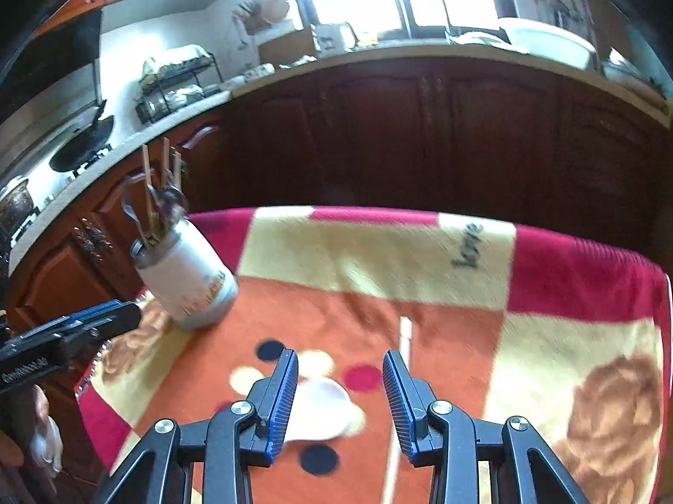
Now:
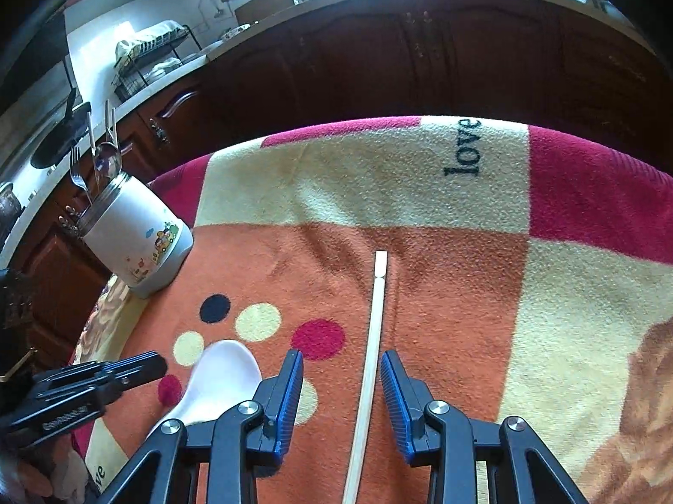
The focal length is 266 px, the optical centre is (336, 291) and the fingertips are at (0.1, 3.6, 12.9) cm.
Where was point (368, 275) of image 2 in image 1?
[396, 335]
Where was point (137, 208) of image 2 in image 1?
[197, 256]
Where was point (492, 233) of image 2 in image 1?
[480, 309]
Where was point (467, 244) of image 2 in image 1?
[464, 317]
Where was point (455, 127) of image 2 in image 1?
[464, 231]
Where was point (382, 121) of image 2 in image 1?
[409, 217]
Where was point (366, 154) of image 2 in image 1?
[397, 243]
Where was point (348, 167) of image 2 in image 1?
[383, 252]
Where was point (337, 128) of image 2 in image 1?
[375, 217]
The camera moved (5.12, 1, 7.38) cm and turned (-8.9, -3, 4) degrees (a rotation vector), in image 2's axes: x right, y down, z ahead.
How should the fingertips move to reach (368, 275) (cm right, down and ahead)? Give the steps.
Same point in image 1: (396, 335)
Lens distortion: small
Corrected for the turn = (396, 335) rotated by (8.9, 3, -4) degrees = (412, 289)
Shift in x = 412 - 368 = 44 px
Pixels from centre = 412 - 336 = 76 px
Depth = (focal length * move right - pixels from centre * move ahead) / shift = (266 * 5.12 - 76 * 7.38) / 44 = (1361.92 - 560.88) / 44 = 801.04 / 44 = 18.2 cm
Right of the camera = (x - centre x) * depth / focal length = (368 - 336) * 18.2 / 266 = 2.2 cm
Down from the camera = (y - centre y) * depth / focal length = (275 - 291) * 18.2 / 266 = -1.1 cm
From the fingertips = (right, down, depth) - fingertips = (2.2, -1.1, 18.2) - (0.1, 3.6, 12.9) = (2.1, -4.7, 5.3) cm
Between the fingers? no
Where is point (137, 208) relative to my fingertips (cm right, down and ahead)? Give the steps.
Same point in image 1: (197, 256)
Lens distortion: too large to triangulate
Depth: about 20.3 cm
Right of the camera: about -20.2 cm
Down from the camera: about -8.4 cm
From the fingertips = (right, down, depth) - fingertips = (-20.2, -8.4, 20.3) - (0.1, 3.6, 12.9) = (-20.3, -12.0, 7.4) cm
Between the fingers? no
